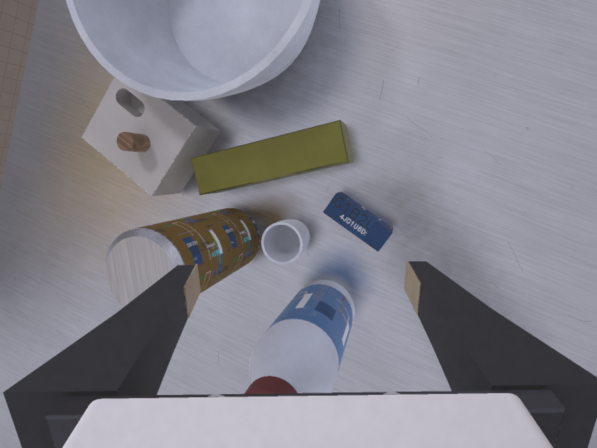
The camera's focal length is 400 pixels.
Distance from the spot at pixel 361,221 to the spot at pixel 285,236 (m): 0.072
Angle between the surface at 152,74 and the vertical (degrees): 14
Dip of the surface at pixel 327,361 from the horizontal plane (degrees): 69
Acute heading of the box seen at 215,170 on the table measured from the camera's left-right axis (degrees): 12
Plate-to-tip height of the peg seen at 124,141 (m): 0.021
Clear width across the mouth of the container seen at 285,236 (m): 0.029
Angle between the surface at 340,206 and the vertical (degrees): 90
